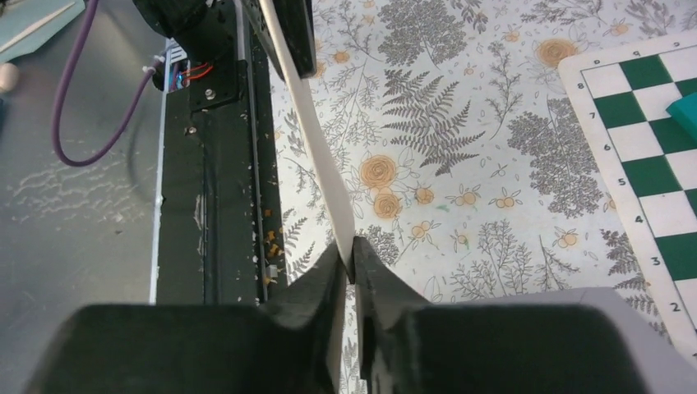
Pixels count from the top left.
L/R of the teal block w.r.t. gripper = Right
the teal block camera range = 12.7 inches
